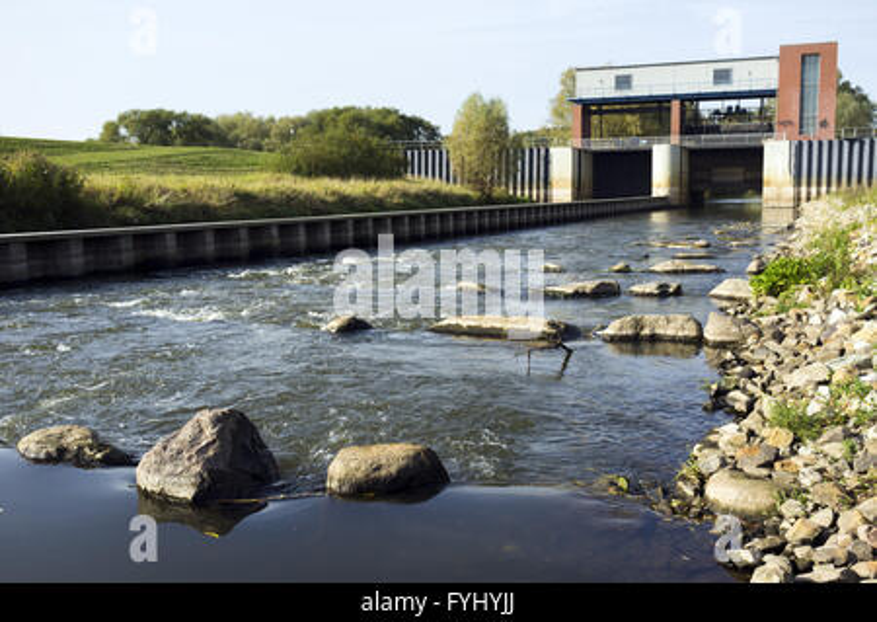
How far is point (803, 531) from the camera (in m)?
5.48
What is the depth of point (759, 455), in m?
6.80
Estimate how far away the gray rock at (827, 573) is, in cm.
486.7
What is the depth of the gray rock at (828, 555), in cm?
506.6
